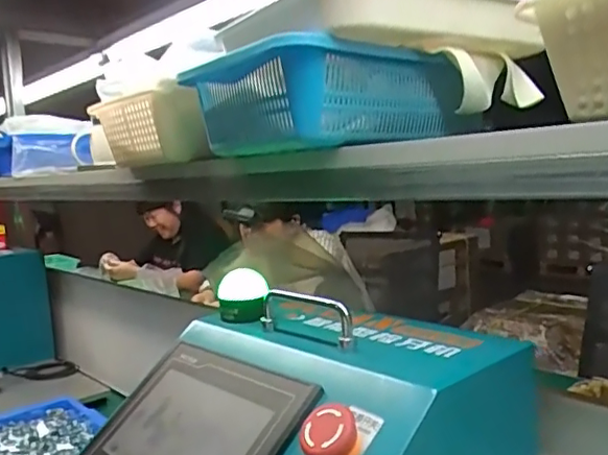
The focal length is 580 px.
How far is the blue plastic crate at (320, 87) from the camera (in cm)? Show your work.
Edges: (199, 100), (459, 75)
Physical span ≈ 27.4 cm
Span in the image = √((459 - 199)² + (100 - 75)²) = 261 px
Distance from the camera = focal length · physical span / span in the image = 580 · 27.4 / 261 = 60.9 cm
